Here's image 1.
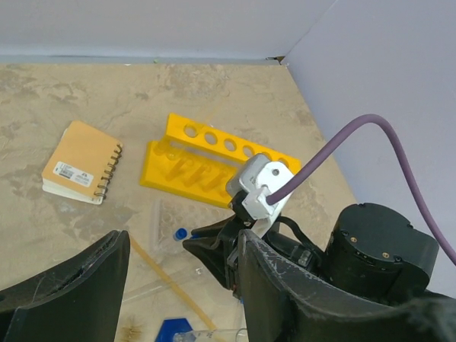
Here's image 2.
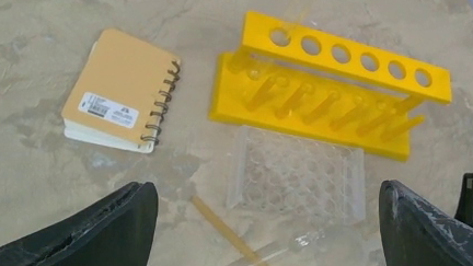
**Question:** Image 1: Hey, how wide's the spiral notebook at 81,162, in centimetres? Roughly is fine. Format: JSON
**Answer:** {"result_cm": 8}

